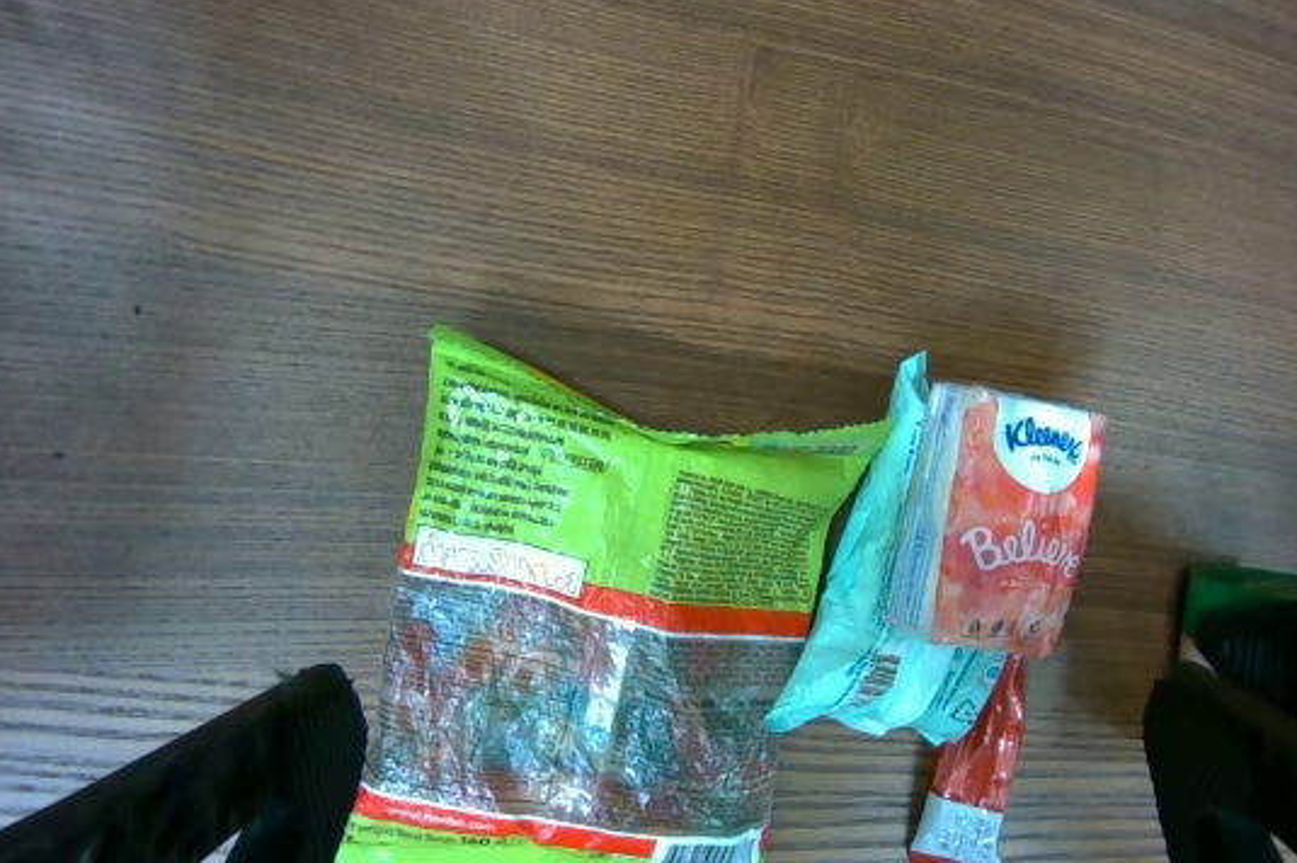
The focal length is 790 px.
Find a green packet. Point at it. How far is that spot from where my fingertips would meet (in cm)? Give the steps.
Where the fingertips would meet: pixel (751, 707), depth ≈ 9.5 cm
Green packet: pixel (614, 546), depth ≈ 23.0 cm
Forward = object depth − fingertip depth = 23.0 − 9.5 = 13.5 cm
Right of the fingertips ≈ -4.1 cm
Down from the fingertips ≈ 0.1 cm
Total distance = √(forward² + right² + down²) = √(13.5² + (-4.1)² + 0.1²) = 14.1 cm
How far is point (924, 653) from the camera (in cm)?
24.9
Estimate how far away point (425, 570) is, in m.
0.228
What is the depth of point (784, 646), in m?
0.248
